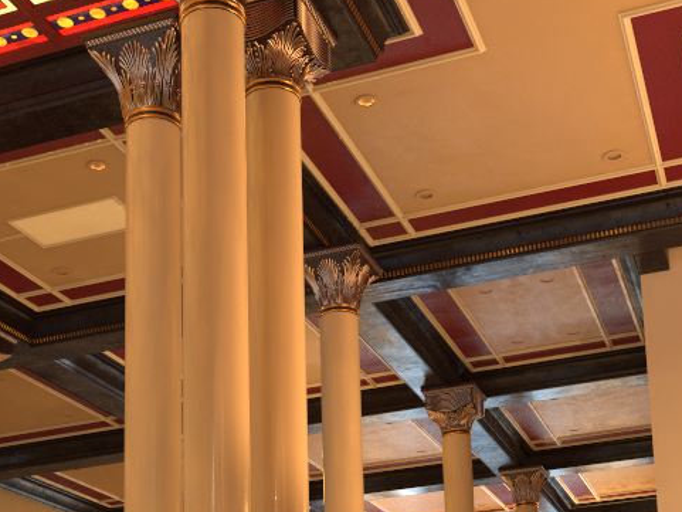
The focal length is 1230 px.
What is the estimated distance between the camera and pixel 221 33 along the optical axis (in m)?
7.30

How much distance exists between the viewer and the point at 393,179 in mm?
10974

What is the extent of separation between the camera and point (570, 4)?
8.93m

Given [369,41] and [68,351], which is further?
[68,351]

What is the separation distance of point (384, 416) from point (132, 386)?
28.0 feet

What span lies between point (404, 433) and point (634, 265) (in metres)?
6.30

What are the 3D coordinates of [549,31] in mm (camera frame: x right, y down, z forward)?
(1417, -1490, 9195)

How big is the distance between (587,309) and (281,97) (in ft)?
21.7

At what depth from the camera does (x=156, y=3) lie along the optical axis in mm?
8745

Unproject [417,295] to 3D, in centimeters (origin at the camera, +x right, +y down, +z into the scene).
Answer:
(79, 41, 1320)

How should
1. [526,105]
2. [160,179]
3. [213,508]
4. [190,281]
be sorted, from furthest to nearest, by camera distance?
[526,105] → [160,179] → [190,281] → [213,508]

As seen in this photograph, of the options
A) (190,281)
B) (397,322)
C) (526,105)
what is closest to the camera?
(190,281)

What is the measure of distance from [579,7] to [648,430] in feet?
33.6

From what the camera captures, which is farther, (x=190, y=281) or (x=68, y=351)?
(x=68, y=351)

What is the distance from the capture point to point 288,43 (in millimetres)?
8102

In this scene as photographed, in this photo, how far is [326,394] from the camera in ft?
35.9

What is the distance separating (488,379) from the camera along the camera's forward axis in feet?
50.3

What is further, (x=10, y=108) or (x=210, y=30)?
(x=10, y=108)

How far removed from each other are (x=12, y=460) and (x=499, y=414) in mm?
6875

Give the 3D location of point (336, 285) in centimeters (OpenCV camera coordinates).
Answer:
(-4, 27, 1130)

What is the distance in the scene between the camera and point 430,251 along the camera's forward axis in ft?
39.3

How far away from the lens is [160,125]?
831cm

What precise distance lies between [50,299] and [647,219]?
19.5 ft
